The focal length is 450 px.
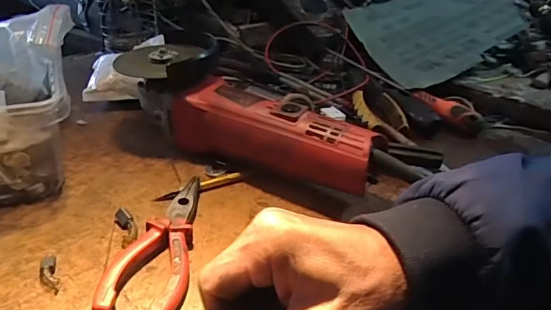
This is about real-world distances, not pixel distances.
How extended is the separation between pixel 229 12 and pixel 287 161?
42.9 cm

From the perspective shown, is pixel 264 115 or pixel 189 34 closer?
pixel 264 115

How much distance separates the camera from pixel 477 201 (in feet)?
0.829

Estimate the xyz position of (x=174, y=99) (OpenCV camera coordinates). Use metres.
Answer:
(-0.096, -0.053, 0.421)

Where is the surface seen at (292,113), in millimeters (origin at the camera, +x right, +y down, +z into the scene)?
(14, -35, 383)

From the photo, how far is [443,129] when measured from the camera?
1.675 feet

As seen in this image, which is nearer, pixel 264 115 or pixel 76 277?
pixel 76 277

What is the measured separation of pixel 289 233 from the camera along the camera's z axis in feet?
0.746

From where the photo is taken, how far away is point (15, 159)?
364 millimetres

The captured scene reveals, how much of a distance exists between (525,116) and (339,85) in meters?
0.224

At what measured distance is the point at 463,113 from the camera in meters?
0.519

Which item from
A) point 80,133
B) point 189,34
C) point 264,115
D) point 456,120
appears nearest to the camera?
point 264,115

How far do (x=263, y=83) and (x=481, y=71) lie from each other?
0.301m

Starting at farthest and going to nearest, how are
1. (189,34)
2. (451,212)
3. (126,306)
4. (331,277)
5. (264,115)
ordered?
(189,34), (264,115), (126,306), (451,212), (331,277)

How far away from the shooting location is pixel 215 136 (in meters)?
0.410

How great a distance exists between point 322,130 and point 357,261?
158 millimetres

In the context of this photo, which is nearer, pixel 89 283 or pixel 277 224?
pixel 277 224

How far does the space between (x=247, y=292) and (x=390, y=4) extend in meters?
0.577

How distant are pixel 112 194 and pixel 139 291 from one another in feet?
0.380

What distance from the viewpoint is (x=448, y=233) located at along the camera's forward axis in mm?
243

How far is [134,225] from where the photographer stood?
1.133 ft

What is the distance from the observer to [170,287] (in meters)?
0.288

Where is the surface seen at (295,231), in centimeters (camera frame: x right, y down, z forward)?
(1.0, 3.9, 22.9)
